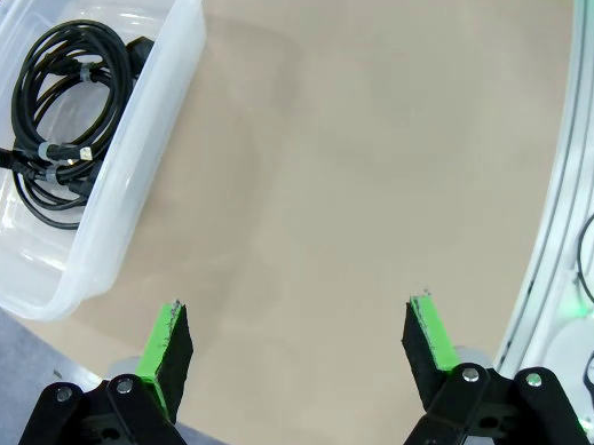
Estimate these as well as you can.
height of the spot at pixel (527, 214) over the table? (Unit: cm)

0 centimeters

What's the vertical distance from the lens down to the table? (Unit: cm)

37 centimeters

